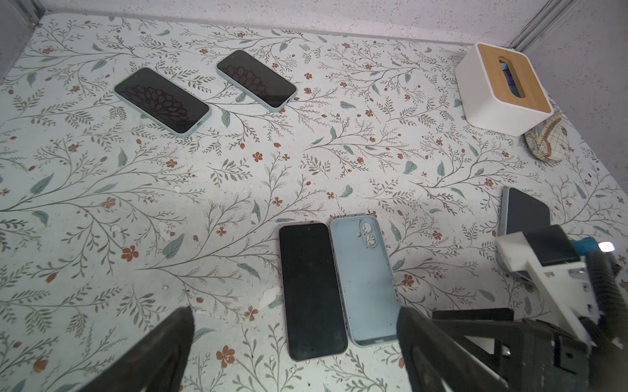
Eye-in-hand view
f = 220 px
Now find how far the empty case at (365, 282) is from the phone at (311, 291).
about 7.7 cm
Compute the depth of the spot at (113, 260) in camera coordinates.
about 26.6 cm
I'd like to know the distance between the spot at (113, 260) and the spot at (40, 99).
about 29.4 cm
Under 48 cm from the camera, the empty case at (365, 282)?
yes
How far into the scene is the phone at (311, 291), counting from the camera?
about 27.5 cm
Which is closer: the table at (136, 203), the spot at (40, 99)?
the table at (136, 203)
